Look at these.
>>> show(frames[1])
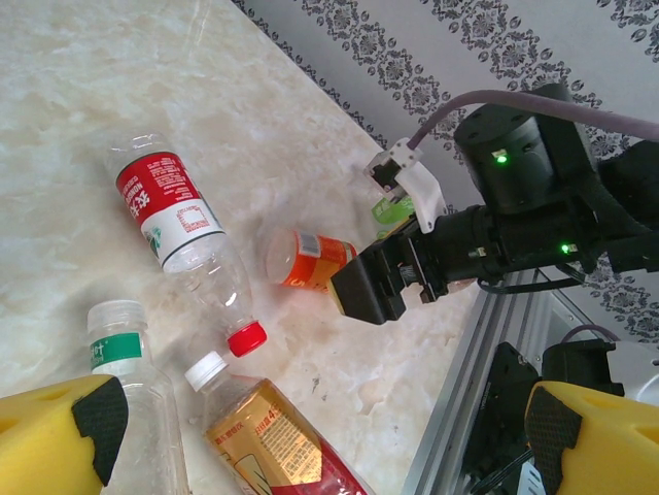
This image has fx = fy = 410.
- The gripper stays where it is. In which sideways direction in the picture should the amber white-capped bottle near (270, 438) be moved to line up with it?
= right
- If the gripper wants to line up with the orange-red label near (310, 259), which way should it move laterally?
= left
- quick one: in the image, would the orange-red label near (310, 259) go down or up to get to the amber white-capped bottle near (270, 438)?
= down
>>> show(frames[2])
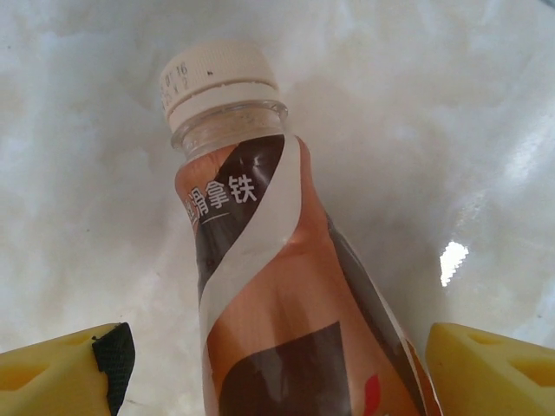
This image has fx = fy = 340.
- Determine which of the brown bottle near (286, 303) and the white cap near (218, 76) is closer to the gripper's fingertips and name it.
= brown bottle
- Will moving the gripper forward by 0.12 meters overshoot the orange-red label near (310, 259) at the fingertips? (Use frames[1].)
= no
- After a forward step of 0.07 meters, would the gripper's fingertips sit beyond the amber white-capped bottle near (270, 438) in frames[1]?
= no
